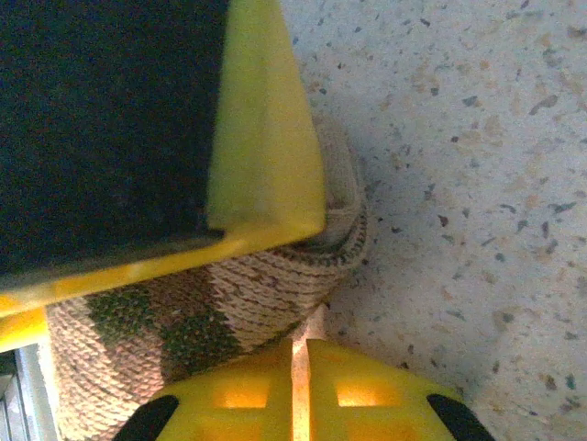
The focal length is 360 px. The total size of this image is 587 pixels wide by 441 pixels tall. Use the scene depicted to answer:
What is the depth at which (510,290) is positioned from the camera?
0.071 metres

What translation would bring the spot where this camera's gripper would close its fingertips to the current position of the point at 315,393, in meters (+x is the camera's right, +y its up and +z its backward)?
(0.002, 0.004, 0.029)

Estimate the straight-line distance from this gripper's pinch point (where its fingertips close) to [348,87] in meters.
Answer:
0.073

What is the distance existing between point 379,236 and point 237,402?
0.161 feet

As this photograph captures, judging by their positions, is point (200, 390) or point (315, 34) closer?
point (200, 390)

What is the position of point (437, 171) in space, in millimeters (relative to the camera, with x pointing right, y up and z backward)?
(32, 12, -81)

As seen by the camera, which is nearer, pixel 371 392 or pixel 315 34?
pixel 371 392

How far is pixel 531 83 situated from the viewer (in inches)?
2.82

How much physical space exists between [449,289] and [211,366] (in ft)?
0.176

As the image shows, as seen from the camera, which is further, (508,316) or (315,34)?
(315,34)

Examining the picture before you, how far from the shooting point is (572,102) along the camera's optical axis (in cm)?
6.7

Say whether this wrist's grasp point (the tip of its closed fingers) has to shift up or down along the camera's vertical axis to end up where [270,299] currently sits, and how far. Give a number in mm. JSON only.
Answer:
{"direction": "up", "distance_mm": 19}

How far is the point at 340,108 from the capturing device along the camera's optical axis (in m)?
0.099

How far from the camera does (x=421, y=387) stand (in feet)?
0.216

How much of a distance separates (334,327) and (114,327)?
0.052 metres

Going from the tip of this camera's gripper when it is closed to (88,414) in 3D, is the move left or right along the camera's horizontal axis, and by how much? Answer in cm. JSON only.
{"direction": "left", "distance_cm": 4.6}

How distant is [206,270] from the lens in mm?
69

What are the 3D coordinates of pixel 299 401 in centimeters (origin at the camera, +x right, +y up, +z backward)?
(0.1, -4.2, -8.5)

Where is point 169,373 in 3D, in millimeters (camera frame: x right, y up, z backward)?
(-26, -31, -74)

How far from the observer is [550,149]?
0.069m

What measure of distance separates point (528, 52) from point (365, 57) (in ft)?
0.125

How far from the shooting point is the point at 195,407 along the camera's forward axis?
0.198ft

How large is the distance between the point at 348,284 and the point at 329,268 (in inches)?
0.80

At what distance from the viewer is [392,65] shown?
9.0 centimetres

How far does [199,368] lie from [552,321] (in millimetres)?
70
